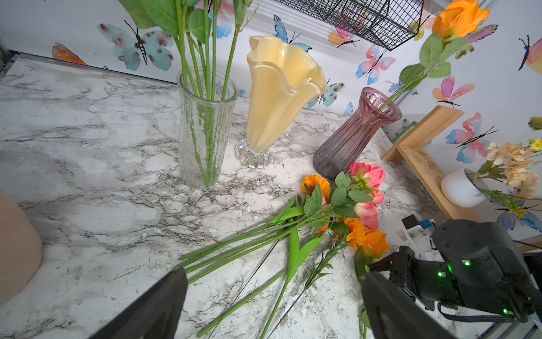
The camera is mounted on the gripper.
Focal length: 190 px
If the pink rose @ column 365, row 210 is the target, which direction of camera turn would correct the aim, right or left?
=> Right.
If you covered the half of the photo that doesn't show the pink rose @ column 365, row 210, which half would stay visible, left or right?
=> Right.
